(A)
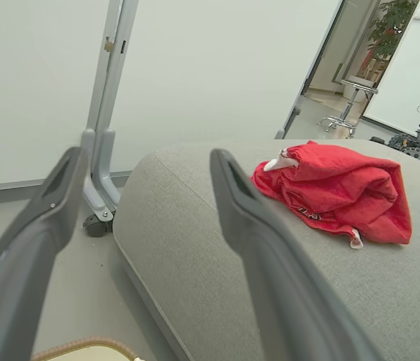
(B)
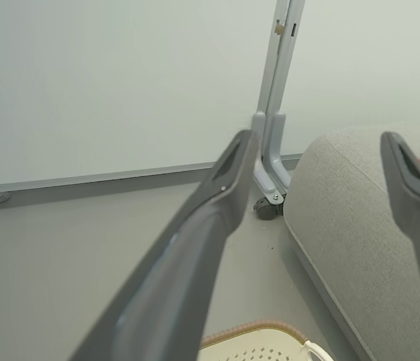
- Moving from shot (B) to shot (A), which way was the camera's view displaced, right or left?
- Right
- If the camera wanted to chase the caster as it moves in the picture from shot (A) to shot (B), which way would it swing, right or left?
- Right
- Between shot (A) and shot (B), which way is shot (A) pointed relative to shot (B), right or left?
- Right
